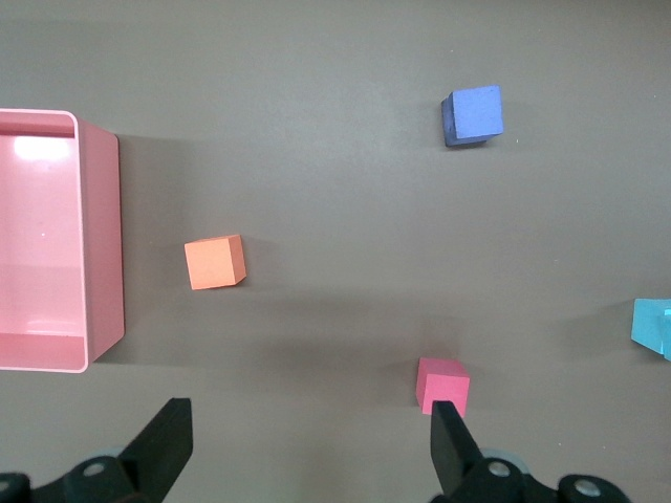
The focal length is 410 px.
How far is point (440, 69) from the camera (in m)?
0.55
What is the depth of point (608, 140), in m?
0.56
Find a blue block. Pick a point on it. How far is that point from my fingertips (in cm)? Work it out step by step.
Where the fingertips would meet: at (313, 409), depth ≈ 16.4 cm
Blue block: at (472, 110), depth ≈ 50.1 cm
Forward = object depth - fingertip depth = 50.1 - 16.4 = 33.7 cm
Right of the fingertips ≈ 17.6 cm
Down from the fingertips ≈ -24.3 cm
Total distance = √(forward² + right² + down²) = √(33.7² + 17.6² + (-24.3)²) = 45.1 cm
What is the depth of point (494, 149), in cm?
56.4
